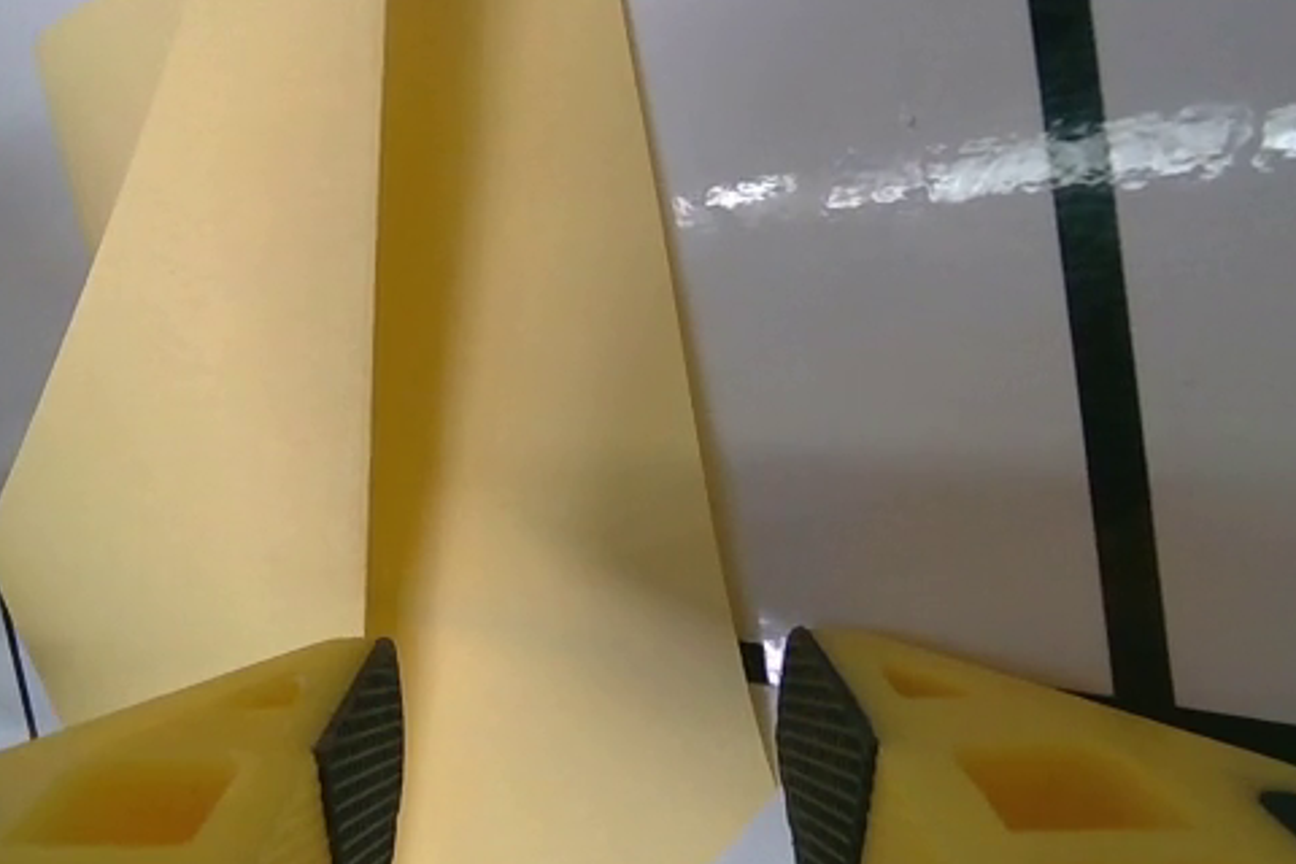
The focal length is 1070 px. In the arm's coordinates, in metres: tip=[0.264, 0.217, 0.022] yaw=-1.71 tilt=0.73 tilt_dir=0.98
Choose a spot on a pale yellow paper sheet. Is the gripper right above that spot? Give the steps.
Pale yellow paper sheet: at (549, 587)
Going straight down, the gripper lands at: (671, 634)
Error right in the image ≈ -0.014 m
Error up in the image ≈ 0.001 m
Image right, in the arm's axes = (cos(yaw), sin(yaw)) = (cos(-1.71), sin(-1.71)) = (-0.139, -0.990)
Image up, in the arm's axes = (-sin(yaw), cos(yaw)) = (0.990, -0.139)
Move = error right × image right + error up × image up = -0.014 × (-0.139, -0.990) + 0.001 × (0.990, -0.139) = (0.003, 0.014) m
New position = tip + move = (0.264, 0.217) + (0.003, 0.014) = (0.267, 0.231) m
Length of the move = √(0.003² + 0.014²) = 0.014 m
Lined up (within 0.02 m)? 0.014 < 0.02, so yes
